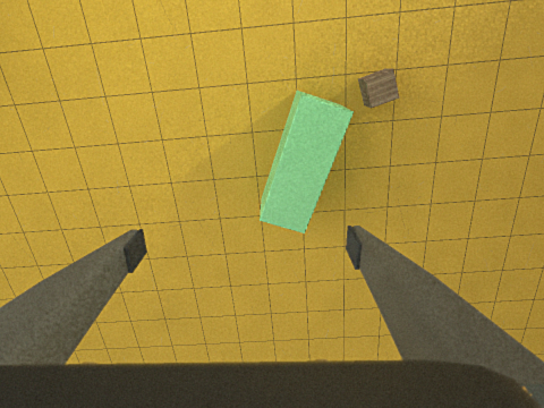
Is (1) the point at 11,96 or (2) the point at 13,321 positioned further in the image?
(1) the point at 11,96

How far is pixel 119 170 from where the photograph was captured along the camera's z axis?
282 mm

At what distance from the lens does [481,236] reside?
305 mm

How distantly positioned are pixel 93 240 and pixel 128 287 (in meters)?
0.061

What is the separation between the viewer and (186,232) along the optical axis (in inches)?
12.04

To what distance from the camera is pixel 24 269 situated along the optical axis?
32.3 cm

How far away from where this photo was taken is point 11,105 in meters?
0.260

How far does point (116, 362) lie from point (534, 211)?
1.524 ft

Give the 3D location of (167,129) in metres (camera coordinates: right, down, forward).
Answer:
(-0.088, -0.063, 0.268)

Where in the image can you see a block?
(303, 161)

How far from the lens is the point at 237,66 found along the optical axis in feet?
0.815

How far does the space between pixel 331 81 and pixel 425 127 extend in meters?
0.088

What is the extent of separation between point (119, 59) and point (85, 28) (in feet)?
0.100

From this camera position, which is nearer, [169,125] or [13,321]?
[13,321]

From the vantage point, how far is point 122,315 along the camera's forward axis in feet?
1.135

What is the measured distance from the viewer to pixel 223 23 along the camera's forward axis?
0.237m

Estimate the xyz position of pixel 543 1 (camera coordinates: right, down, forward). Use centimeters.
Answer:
(19.3, -14.4, 23.2)
